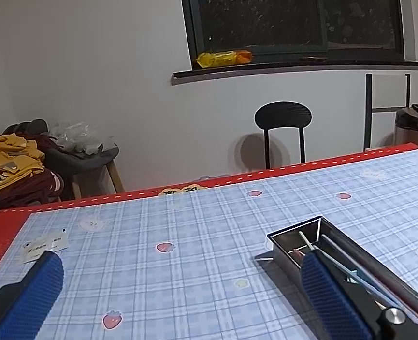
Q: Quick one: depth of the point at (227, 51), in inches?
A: The camera is 52.9in from the point at (227, 51).
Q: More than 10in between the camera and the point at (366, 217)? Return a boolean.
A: True
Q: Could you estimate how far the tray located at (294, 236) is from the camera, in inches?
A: The tray located at (294, 236) sits about 16.2in away.
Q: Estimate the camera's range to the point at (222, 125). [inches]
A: Looks like 54.4in.
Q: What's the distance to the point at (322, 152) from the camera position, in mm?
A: Its depth is about 1538mm.
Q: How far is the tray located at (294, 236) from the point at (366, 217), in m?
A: The distance is about 0.166m.
